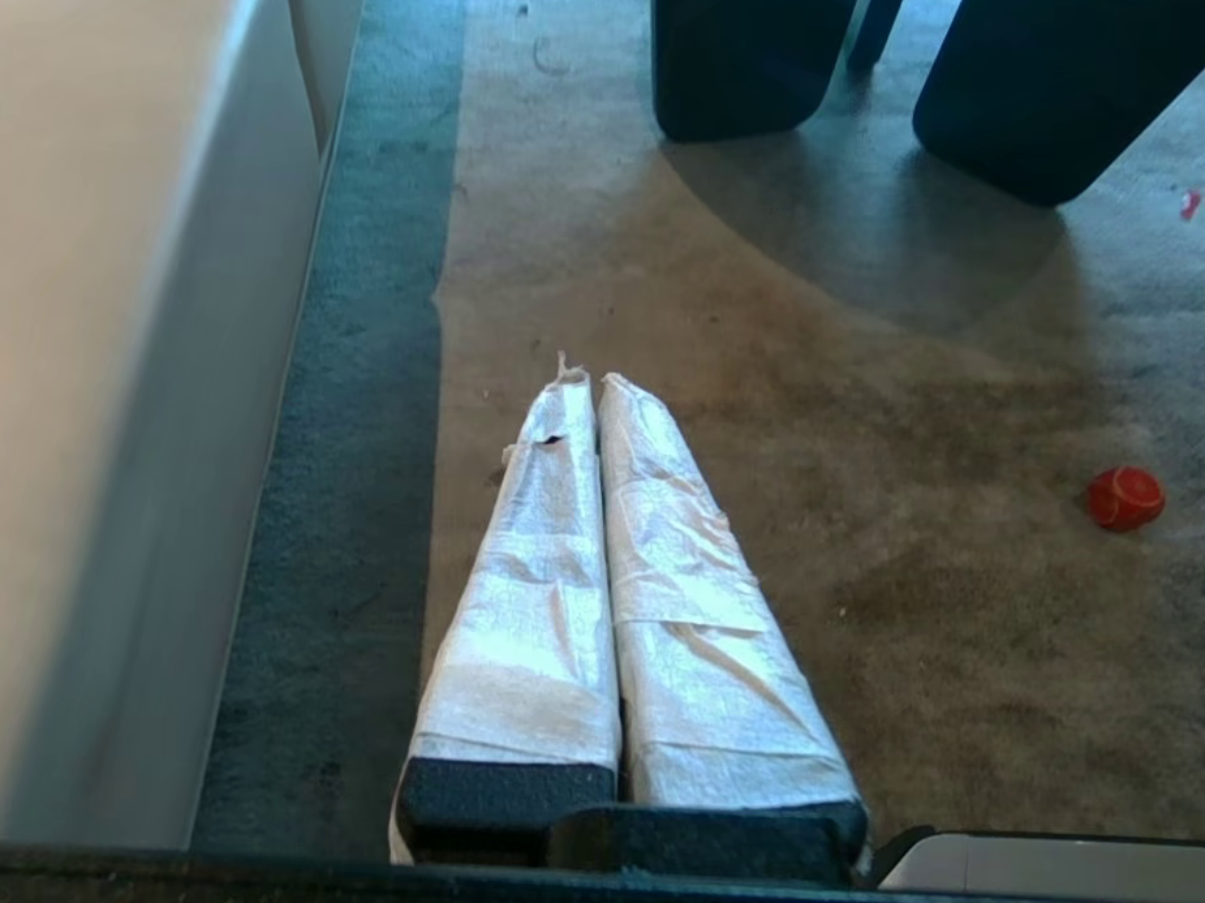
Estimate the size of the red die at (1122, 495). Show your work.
Physical span: about 6.3 cm
Opposite edges: (1110, 470), (1138, 527)
Span in the image = sqrt((1138 - 1110)^2 + (527 - 470)^2) = 64 px
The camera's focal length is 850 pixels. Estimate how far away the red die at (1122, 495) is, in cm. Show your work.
Depth = focal length * physical span / span in the image = 850 * 6.3 / 64 = 83.7 cm
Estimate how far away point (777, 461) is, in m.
0.916
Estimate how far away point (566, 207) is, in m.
1.142
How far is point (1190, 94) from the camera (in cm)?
130.2
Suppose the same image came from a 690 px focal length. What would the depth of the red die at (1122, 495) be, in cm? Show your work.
Depth = focal length * physical span / span in the image = 690 * 6.3 / 64 = 67.9 cm
